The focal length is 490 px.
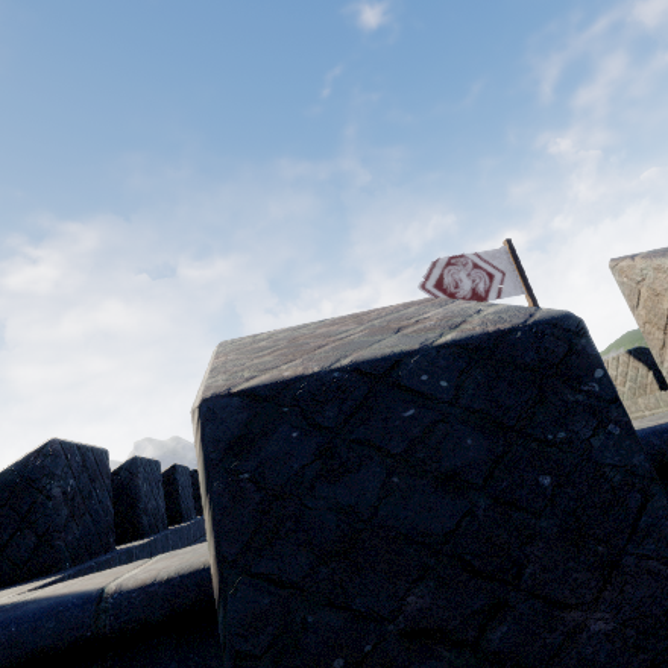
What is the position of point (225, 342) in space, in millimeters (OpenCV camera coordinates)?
(-598, 37, 2696)

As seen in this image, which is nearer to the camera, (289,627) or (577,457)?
(289,627)

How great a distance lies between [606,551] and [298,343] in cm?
129

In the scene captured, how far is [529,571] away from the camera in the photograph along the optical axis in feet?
4.77

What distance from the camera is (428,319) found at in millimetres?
2131

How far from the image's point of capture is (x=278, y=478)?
4.77ft

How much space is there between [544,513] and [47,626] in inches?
65.8

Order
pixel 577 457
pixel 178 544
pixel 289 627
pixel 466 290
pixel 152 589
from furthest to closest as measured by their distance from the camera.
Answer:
pixel 466 290, pixel 178 544, pixel 152 589, pixel 577 457, pixel 289 627

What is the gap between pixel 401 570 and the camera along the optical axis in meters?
1.42

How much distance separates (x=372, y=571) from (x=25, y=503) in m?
3.59

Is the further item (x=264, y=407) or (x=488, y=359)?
(x=488, y=359)

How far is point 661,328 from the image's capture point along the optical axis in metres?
2.90

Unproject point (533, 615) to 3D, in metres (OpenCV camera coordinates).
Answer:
(0.54, 0.75, 1.42)

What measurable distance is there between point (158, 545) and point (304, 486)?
5.02 meters

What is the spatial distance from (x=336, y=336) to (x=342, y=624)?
3.57ft

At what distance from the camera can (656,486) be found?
156 cm

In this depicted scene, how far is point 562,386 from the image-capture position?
1618 mm

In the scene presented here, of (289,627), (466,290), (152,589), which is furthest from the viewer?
(466,290)

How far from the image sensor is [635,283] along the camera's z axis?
299 centimetres

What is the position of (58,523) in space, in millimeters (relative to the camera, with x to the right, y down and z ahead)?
(-2125, 1435, 3935)

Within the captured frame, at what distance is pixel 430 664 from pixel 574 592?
446 millimetres

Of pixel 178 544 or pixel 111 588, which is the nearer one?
pixel 111 588

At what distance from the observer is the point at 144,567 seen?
2.26 meters
